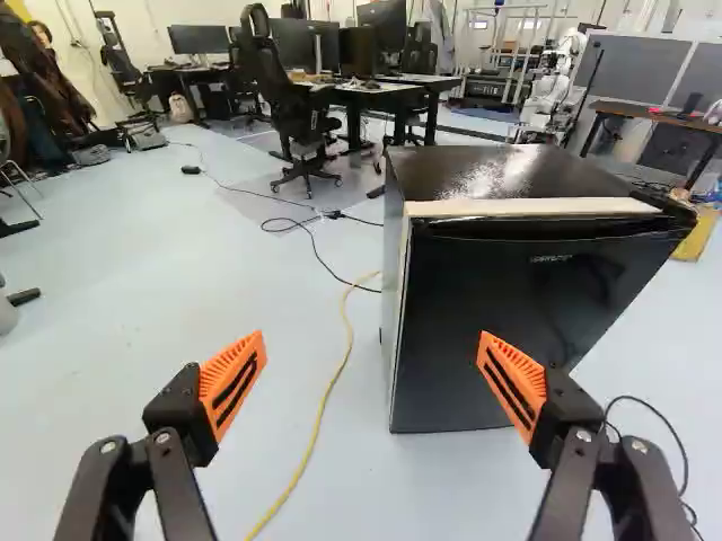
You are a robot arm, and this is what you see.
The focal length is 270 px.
Question: Okay, the surface at 133,317 versus the surface at 285,100: which one's closer to the camera?
Answer: the surface at 133,317

Question: How far does the surface at 245,506 lie from the point of view of this shot, in m? A rough figure will do.
Answer: 0.8m

Question: What's the distance to the surface at 544,113 from the camera position, in m? A rough figure will do.
Answer: 2.5m

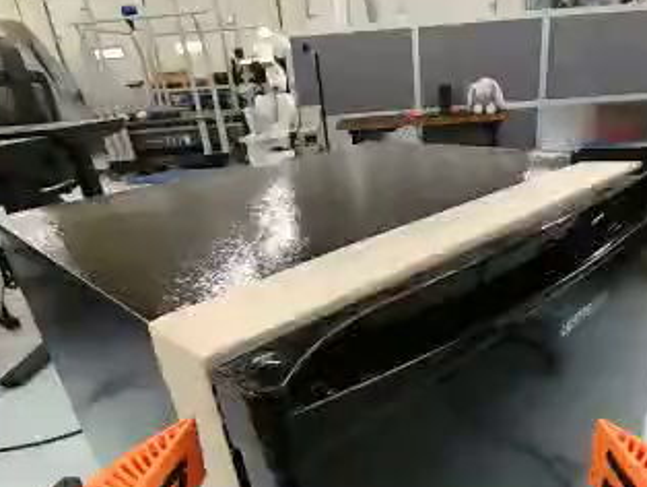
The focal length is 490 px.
Question: Okay, the surface at 318,240 versus the surface at 330,376: which one's closer to the camera?
Answer: the surface at 330,376

Question: How far does the surface at 48,388 lie from the point of view of this shot, in m? A rough figure will do.
Answer: 1.9m

Question: What's the distance to the surface at 283,345 from the camera position, in m? A rough figure will do.
Answer: 0.2m

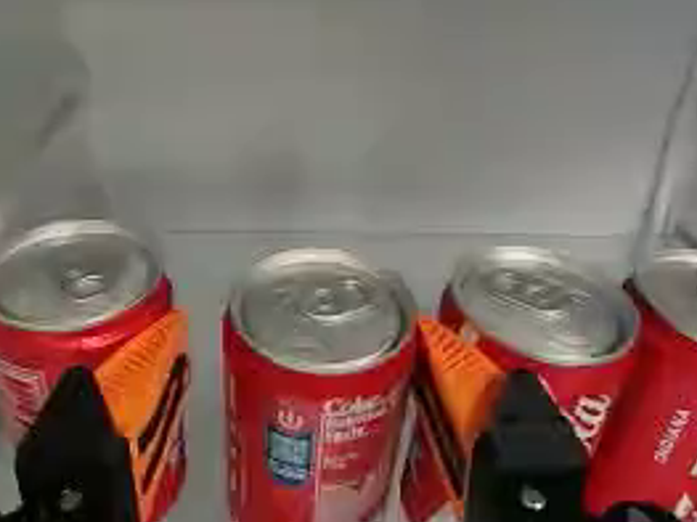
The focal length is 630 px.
Question: Okay, the surface at 300,112 versus the surface at 473,504: which one's closer to the camera?
Answer: the surface at 473,504

Question: How far does the surface at 200,215 lie from the point of view of this shot, in m? A rough figure will do.
Answer: 0.4m

Question: What's the distance to the surface at 666,377 from the camera position, in m? A rough figure will do.
Answer: 0.2m

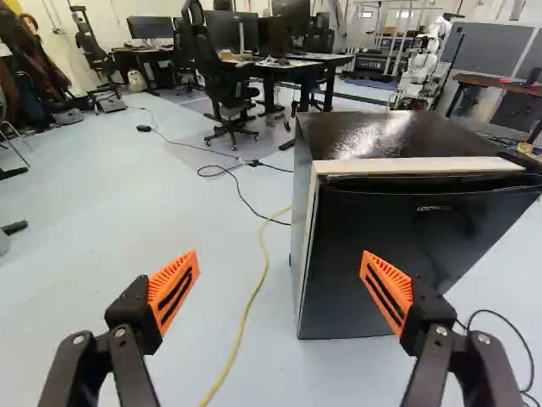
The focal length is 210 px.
Question: Okay, the surface at 135,25 versus the surface at 96,297: which one's closer to the camera?
Answer: the surface at 96,297

Question: How far does the surface at 381,333 lie from the point of view of this shot, in m? A rough figure will do.
Answer: 0.8m

Question: What's the distance to the surface at 195,151 from the camera position, in m? A rough figure will do.
Answer: 2.4m

